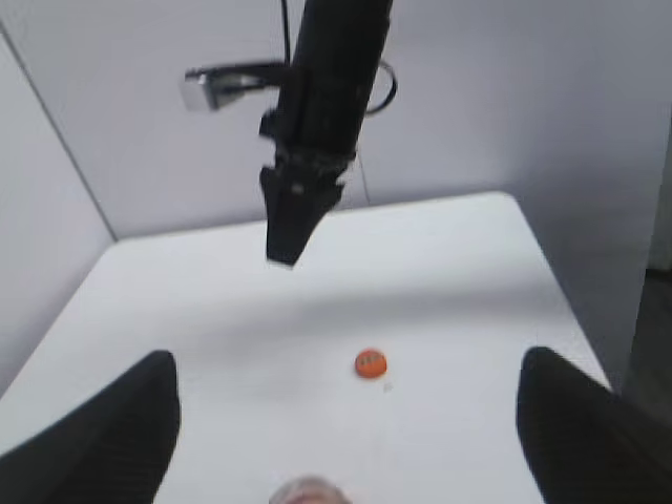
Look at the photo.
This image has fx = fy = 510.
the camera and point (x=460, y=265) more than 1400 mm apart? Write 1 for yes and 0 for no.
Answer:
0
Looking at this photo, is point (x=389, y=376) or point (x=154, y=487) farther from where the picture was taken?
Answer:
point (x=389, y=376)
how far apart point (x=154, y=487) and point (x=549, y=461)
Answer:
80 mm
Does point (x=195, y=299) appear closer to the camera than point (x=549, y=461) in this picture? Write 1 for yes and 0 for no.
Answer:
0
In this picture, how far from the camera is point (x=454, y=205)?
Answer:
759 mm
Point (x=276, y=288) is how far from the camera?
Answer:
661 mm
